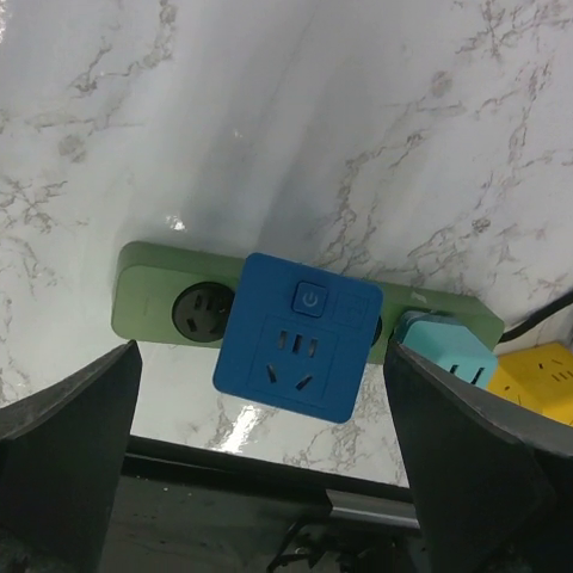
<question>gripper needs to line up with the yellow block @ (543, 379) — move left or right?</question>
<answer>right</answer>
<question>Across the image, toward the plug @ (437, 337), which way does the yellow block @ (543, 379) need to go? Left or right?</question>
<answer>left</answer>
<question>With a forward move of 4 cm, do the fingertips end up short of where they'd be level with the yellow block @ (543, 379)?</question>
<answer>Yes.</answer>
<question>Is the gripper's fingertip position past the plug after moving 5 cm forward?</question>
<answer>No.</answer>
